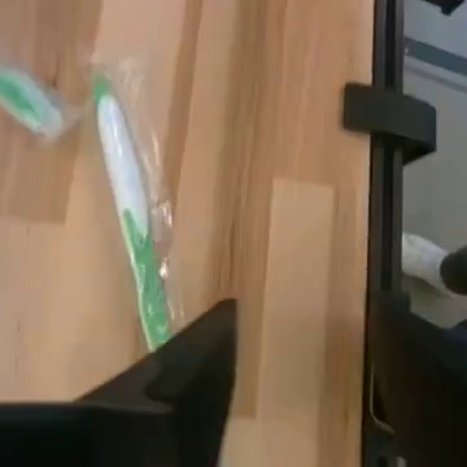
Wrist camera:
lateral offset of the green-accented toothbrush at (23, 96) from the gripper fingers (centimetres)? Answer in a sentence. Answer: The lateral move that lines the hand up with the green-accented toothbrush at (23, 96) is 11.3 cm left.
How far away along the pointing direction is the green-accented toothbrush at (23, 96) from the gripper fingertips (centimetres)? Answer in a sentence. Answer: The remaining forward travel before the fingers are even with the green-accented toothbrush at (23, 96) is 8.5 cm.
